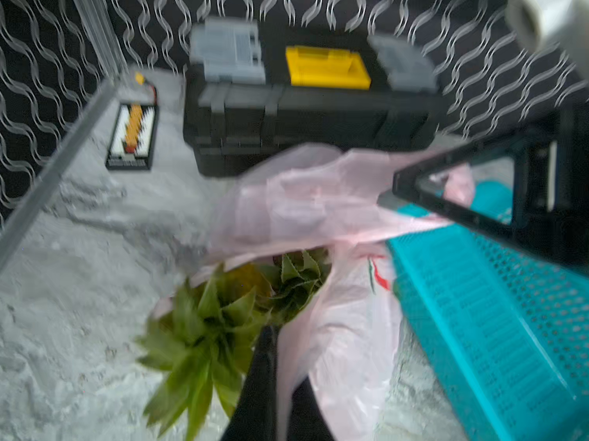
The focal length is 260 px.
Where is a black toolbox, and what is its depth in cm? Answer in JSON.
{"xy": [252, 113], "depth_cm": 35.0}
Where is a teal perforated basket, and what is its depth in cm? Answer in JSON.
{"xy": [544, 368], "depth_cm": 41.1}
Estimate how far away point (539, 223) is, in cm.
13.7
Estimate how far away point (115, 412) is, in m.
0.305
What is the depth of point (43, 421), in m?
0.292
